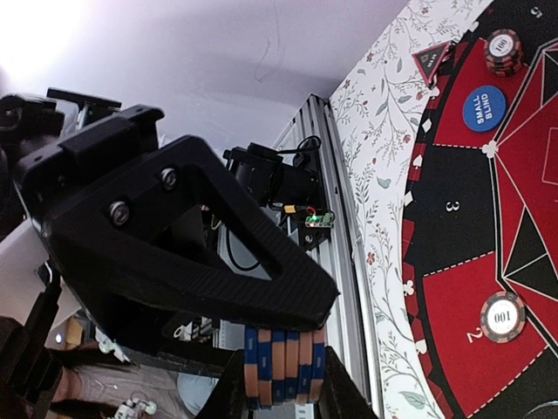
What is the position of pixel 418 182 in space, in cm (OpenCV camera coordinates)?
(14.4, -2.6, 28.8)

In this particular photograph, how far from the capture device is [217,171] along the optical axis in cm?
9.7

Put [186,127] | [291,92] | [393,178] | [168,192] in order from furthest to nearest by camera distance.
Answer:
[186,127] > [291,92] > [393,178] > [168,192]

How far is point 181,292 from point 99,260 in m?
0.024

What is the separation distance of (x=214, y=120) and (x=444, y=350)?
61.4 centimetres

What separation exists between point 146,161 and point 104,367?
3.537ft

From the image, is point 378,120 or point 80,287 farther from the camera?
point 378,120

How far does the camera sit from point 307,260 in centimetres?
8.2

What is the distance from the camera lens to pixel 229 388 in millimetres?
68

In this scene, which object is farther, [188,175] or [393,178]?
[393,178]

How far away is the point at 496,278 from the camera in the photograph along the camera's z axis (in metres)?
0.186

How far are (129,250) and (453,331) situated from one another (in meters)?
0.249

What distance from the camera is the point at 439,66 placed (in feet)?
0.907

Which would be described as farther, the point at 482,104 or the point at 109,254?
the point at 482,104

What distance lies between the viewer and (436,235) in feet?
0.827

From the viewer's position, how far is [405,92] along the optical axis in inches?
13.04

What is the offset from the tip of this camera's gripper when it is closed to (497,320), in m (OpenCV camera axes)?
(0.163, 0.033, 0.079)

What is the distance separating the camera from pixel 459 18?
258mm

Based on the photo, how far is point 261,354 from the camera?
0.071 m

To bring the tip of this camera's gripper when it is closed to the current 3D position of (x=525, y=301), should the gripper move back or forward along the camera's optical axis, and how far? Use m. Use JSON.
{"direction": "forward", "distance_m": 0.065}

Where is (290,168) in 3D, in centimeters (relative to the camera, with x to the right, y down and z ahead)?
(1.6, -6.0, 44.8)

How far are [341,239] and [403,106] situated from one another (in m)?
0.189

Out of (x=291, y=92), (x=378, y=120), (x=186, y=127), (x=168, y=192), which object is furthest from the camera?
(x=186, y=127)

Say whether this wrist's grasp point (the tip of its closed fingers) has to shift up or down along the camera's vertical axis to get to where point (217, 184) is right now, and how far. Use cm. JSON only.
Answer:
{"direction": "up", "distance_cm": 6.0}

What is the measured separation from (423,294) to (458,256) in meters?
0.050

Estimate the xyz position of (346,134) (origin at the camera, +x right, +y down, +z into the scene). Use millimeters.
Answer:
(100, -110, 433)

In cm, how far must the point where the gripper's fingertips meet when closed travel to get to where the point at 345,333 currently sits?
26.5
